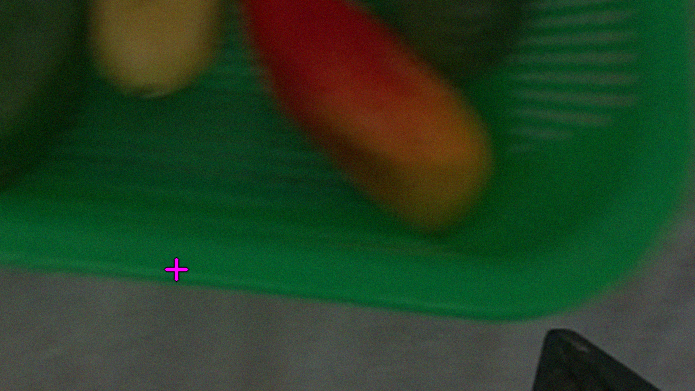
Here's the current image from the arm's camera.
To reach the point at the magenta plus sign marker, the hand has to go left.
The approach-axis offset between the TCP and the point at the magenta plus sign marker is eleven centimetres.
